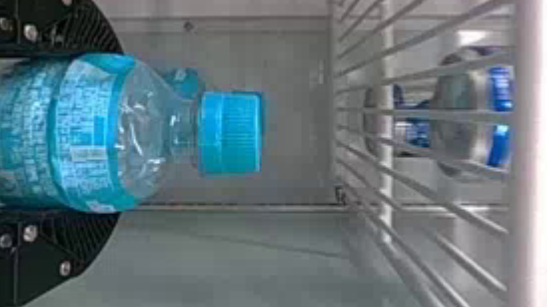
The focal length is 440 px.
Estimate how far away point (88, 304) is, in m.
0.217
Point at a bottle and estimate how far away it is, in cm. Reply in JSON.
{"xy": [58, 132], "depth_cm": 13.5}
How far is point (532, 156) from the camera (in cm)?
10.3
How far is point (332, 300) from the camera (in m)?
0.219
